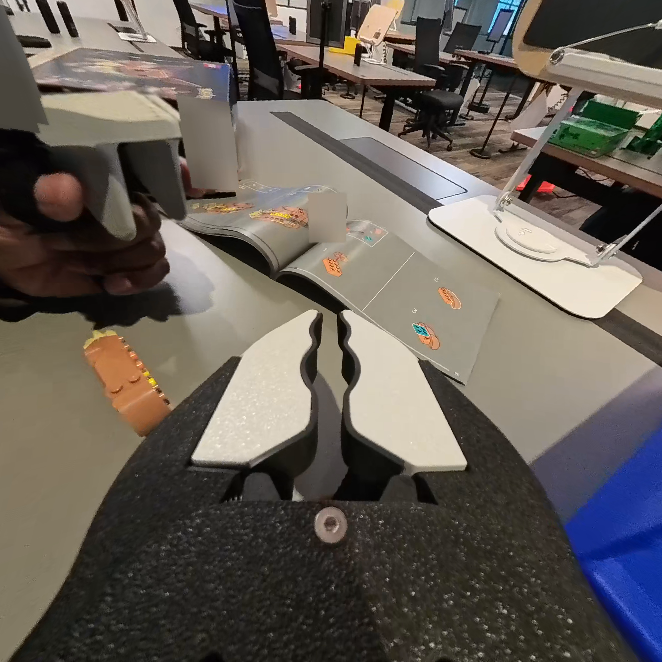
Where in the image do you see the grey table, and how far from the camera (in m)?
[53, 448], 0.153 m

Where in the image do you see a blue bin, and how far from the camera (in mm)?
(627, 519), 115 mm

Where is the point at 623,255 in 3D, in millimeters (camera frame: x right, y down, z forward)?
(387, -100, 367)

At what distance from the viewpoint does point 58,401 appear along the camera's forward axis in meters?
0.169

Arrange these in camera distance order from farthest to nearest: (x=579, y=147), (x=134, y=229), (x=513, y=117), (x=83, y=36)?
1. (x=513, y=117)
2. (x=83, y=36)
3. (x=579, y=147)
4. (x=134, y=229)

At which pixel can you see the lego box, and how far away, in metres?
[125,68], 0.399 metres

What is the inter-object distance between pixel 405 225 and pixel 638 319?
0.857 ft

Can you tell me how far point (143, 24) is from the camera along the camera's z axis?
381.9cm

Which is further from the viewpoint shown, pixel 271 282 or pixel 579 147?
pixel 579 147

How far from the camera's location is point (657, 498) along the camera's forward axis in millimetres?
116

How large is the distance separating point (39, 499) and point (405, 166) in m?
0.580

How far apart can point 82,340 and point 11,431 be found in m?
0.066

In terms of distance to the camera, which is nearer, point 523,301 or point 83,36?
point 523,301

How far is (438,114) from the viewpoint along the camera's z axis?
3072mm

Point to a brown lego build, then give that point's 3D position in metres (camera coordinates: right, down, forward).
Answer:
[122, 379], at (-0.099, 0.023, 0.132)

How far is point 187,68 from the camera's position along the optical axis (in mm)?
447

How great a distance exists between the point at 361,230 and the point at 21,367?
0.291 meters

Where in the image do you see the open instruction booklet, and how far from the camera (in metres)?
(358, 279), 0.253 metres

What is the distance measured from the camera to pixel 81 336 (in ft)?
0.656

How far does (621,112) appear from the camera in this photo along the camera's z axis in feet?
4.147

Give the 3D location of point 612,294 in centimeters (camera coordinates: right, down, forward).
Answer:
(30.5, -4.0, 30.1)

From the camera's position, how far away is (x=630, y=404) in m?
0.215
